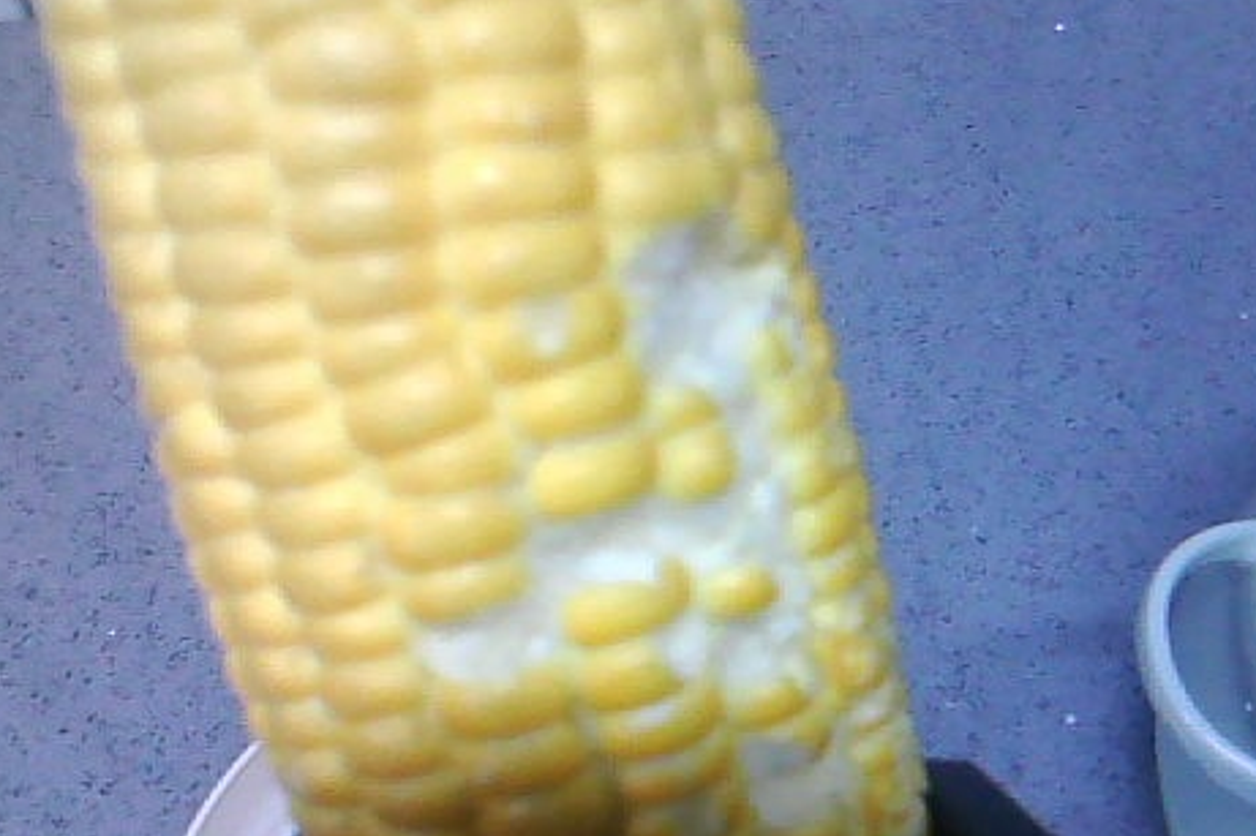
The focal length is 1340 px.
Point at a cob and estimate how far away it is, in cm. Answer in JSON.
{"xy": [480, 349], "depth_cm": 7.5}
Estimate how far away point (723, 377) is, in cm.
8.1
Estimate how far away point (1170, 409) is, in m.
0.482
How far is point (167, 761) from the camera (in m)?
0.422
